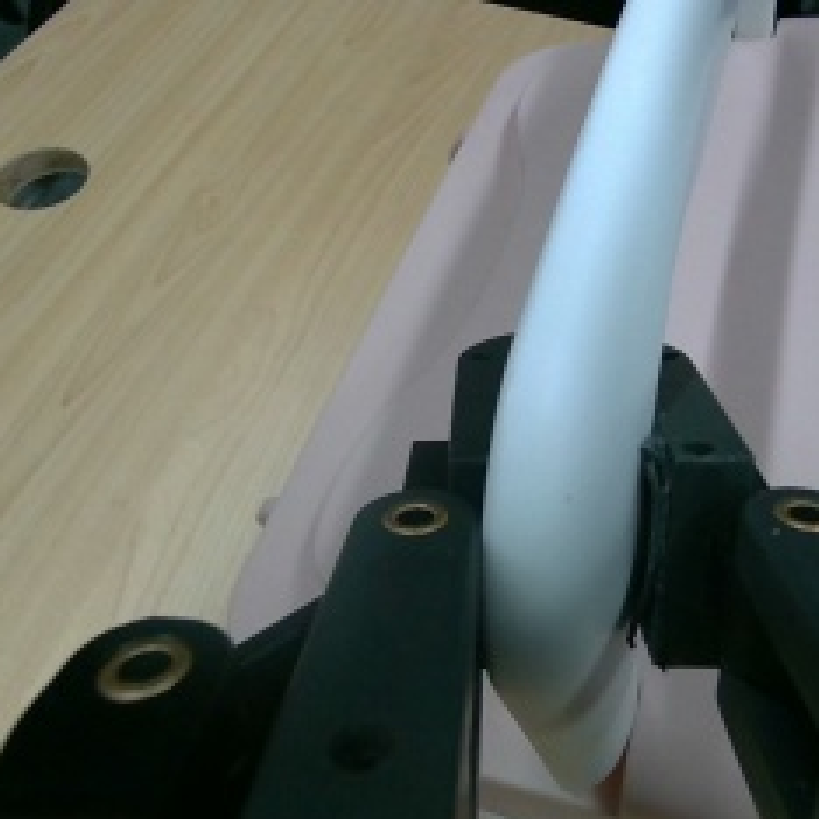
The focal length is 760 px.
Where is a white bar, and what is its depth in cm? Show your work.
Pixel: (586, 344)
Endpoints: (509, 373), (651, 393)
Size in pixels = √((651 − 509)² + (393 − 373)²) = 143 px
Physical size ≈ 1.7 cm
Distance = focal length × physical size ÷ size in pixels = 760 × 1.7 ÷ 143 = 9.0 cm
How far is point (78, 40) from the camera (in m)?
0.478
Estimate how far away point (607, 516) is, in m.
0.086
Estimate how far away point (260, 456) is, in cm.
32.6
